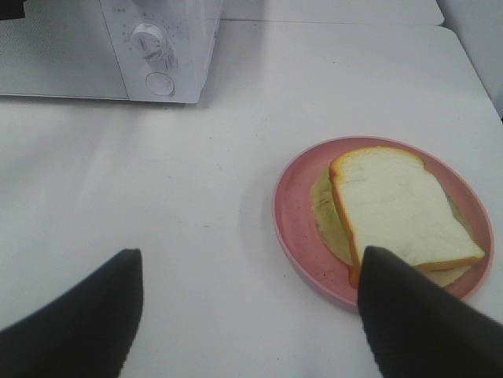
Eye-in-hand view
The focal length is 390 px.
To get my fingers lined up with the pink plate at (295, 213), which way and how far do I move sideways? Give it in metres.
Right 0.053 metres.
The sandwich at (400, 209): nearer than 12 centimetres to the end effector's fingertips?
Nope.
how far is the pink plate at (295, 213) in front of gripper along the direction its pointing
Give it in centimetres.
27.2 centimetres.
